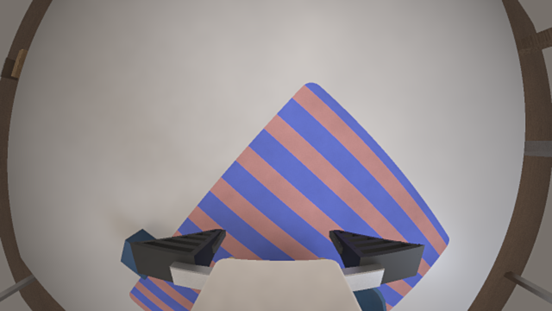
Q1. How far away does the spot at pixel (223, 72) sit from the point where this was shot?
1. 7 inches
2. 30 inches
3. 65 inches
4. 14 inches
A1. 1.

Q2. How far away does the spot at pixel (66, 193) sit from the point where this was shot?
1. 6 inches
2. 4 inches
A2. 1.

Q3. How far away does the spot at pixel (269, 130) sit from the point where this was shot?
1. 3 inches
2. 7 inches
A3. 2.

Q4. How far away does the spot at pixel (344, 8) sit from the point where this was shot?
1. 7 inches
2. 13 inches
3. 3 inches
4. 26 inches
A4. 1.

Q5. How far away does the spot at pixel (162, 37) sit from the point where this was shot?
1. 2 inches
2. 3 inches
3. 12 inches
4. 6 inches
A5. 4.

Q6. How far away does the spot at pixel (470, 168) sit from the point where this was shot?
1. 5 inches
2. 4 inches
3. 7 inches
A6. 3.

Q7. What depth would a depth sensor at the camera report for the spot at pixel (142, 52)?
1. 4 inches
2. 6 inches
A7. 2.

